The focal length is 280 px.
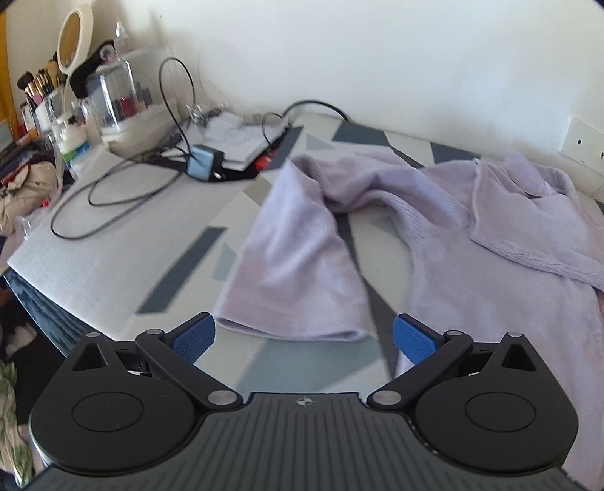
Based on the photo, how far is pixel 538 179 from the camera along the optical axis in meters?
0.334

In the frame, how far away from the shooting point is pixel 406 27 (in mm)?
352

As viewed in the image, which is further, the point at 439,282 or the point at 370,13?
the point at 370,13

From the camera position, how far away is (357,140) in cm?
47.4

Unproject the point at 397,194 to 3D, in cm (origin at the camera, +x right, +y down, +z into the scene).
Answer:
(10.8, -6.2, 30.9)

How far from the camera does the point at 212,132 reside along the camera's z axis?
508 mm

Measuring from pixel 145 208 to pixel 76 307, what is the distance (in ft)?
0.549

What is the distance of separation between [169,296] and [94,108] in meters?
0.555

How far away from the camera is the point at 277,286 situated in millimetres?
249

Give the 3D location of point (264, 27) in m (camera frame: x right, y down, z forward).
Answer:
(-0.077, -0.431, 0.422)

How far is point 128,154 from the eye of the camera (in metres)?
0.490

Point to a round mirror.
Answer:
(76, 34)

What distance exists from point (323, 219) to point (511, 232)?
23.6 centimetres

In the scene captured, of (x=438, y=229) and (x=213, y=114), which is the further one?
(x=213, y=114)

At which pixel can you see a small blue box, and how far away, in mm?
(204, 162), 428 mm

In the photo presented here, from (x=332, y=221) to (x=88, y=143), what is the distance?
0.633 meters

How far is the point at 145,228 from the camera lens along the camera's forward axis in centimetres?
31.2

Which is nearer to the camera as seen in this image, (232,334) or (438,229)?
(232,334)

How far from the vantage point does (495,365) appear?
0.213ft
